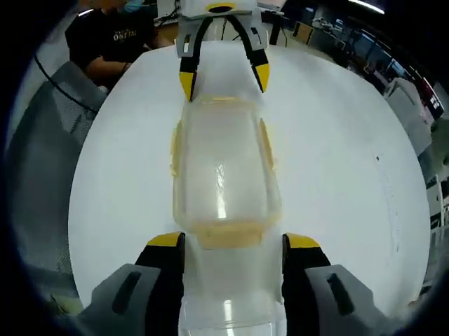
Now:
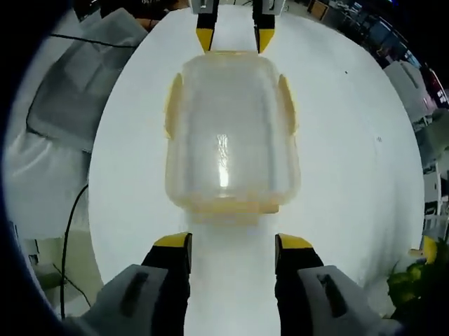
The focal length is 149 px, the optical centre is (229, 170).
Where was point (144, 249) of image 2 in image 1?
out of view
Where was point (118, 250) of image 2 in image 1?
out of view
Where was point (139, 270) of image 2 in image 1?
on the gripper
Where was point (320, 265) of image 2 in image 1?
on the gripper
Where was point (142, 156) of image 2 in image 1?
out of view
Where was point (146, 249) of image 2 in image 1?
out of view
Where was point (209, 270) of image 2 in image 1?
out of view
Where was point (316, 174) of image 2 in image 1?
out of view
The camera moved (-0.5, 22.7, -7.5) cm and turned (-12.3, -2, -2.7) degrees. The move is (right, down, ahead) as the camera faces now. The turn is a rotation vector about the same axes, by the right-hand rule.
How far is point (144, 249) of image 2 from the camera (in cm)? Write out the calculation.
In image 1: out of view, so can't triangulate
Depth ~ 15.6 cm
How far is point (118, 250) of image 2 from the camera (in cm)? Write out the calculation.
In image 1: out of view, so can't triangulate
Depth ~ 15.1 cm
